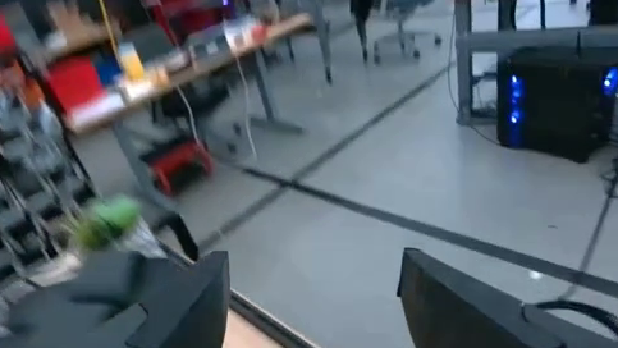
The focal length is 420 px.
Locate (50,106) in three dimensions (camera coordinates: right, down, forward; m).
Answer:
(-1.365, -0.356, 2.086)

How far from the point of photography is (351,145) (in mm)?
2831

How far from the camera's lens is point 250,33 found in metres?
2.819

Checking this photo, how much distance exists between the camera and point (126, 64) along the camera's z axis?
2.418 meters

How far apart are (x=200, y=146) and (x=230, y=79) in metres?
0.813

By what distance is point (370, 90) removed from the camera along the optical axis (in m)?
3.573

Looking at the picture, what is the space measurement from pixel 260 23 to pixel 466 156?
5.353 feet

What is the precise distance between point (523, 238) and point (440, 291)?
1.897 m

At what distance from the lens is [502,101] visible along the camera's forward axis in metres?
2.350

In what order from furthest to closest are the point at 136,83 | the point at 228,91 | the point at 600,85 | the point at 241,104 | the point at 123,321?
the point at 241,104 → the point at 228,91 → the point at 136,83 → the point at 600,85 → the point at 123,321

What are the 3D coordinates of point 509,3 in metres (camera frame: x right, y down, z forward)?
(1.100, -0.939, 2.434)

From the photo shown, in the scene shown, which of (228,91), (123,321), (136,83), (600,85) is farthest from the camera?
(228,91)

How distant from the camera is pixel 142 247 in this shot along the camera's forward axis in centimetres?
69.3

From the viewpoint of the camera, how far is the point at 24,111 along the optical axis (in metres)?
1.938

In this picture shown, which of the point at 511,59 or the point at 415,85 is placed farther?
the point at 415,85

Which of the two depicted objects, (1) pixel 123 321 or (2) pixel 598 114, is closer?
(1) pixel 123 321

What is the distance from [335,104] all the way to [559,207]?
198.9 cm

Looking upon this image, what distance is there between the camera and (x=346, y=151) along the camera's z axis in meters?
2.757

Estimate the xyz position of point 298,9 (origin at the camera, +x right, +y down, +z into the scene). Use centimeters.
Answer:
(-8.4, -118.9, 307.6)

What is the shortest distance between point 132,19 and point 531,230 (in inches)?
169.29

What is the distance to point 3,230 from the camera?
1.998 metres

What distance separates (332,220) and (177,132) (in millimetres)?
1412

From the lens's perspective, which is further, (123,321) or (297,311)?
(297,311)
